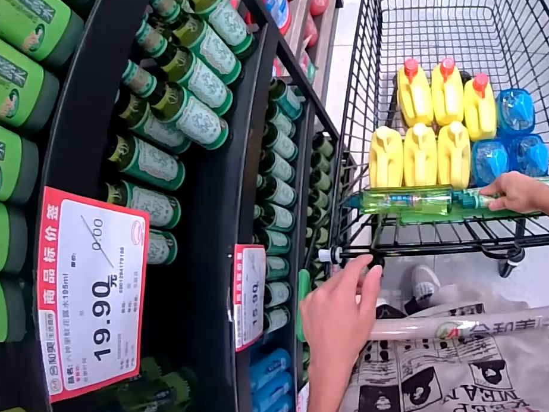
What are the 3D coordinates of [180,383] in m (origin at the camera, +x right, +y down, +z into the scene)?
(-0.146, 0.241, 0.456)

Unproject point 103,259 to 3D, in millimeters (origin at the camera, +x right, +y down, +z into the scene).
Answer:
(-133, 42, 256)

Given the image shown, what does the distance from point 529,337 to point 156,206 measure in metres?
0.493

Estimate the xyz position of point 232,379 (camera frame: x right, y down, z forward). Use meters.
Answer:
(-0.070, 0.232, 0.459)

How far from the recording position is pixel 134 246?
283 mm

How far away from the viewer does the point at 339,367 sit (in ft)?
1.221

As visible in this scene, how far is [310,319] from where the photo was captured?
40.3 centimetres

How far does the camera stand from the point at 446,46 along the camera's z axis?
0.871 metres

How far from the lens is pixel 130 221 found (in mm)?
280

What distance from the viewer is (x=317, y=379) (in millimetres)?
384

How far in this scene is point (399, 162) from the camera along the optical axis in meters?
0.751

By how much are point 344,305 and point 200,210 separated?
24.8 centimetres

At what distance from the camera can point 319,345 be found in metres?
0.388

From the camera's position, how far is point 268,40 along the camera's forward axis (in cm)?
51.5
